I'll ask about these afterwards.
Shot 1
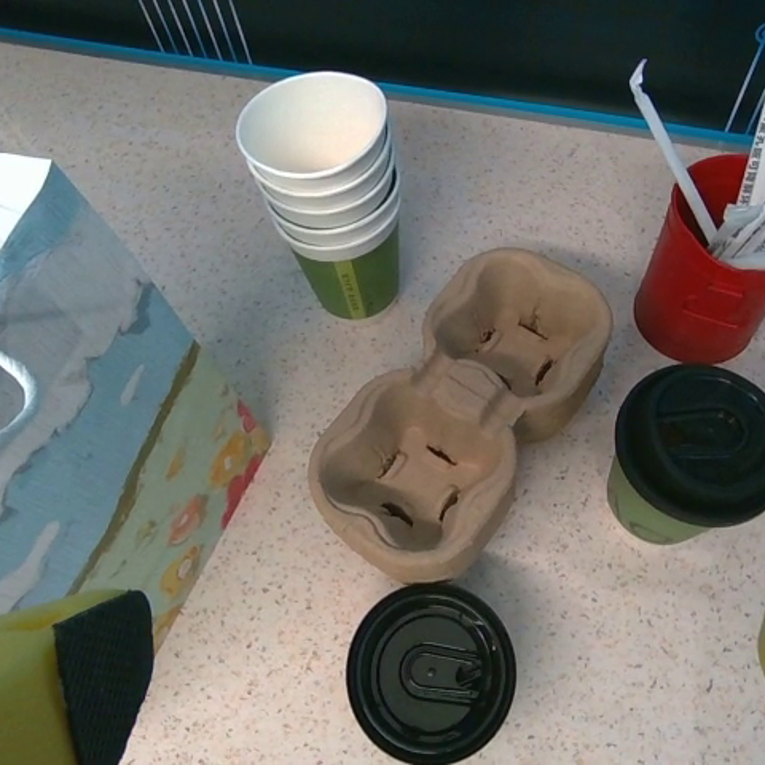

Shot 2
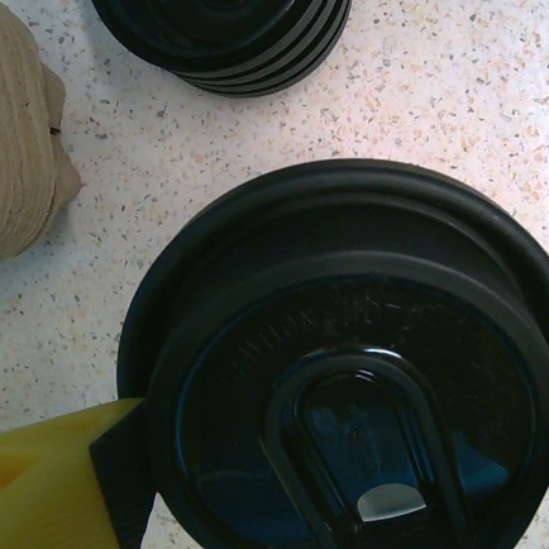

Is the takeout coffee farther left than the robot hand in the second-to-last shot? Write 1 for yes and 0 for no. 0
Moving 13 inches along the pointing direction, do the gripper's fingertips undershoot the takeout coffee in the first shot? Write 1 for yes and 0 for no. 0
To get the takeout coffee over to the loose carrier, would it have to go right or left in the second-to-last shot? left
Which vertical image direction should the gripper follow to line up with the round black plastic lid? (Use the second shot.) up
